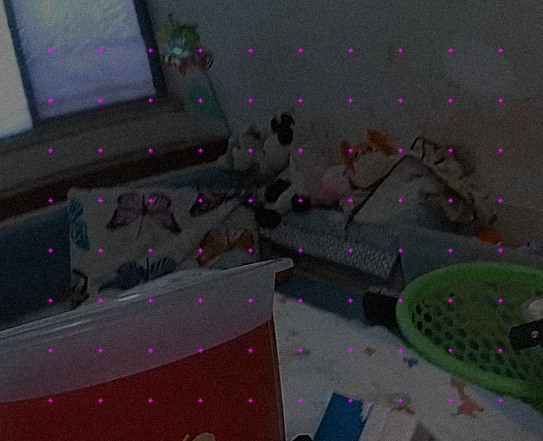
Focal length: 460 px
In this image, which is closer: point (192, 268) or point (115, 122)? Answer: point (192, 268)
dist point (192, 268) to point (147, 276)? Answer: 0.4 feet
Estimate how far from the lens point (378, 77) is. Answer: 4.3 feet
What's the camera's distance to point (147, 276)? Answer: 4.1 feet
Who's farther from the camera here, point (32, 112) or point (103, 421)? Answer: point (32, 112)
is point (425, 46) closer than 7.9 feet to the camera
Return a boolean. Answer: true
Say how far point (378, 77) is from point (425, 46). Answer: 0.7 feet
